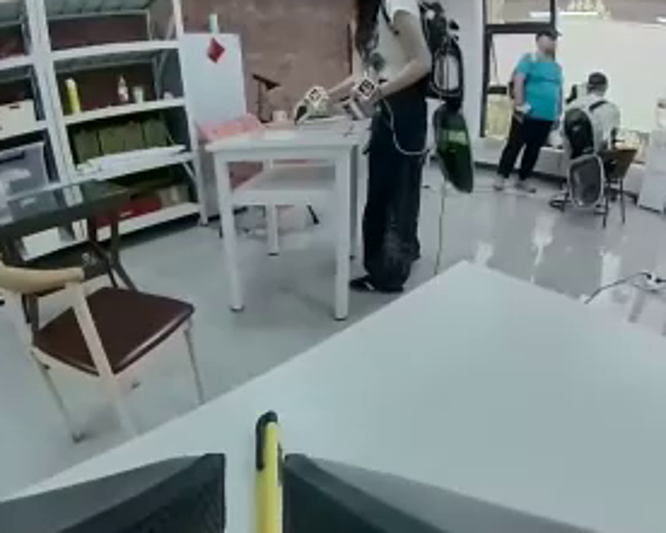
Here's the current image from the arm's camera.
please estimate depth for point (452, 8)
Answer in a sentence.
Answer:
From where the picture was taken, point (452, 8) is about 440 cm away.
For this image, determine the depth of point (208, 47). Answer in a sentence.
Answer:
Point (208, 47) is at a depth of 246 cm.
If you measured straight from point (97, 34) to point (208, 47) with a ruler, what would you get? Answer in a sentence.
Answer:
In the real scene, point (97, 34) and point (208, 47) are separated by 94 cm, point to point.
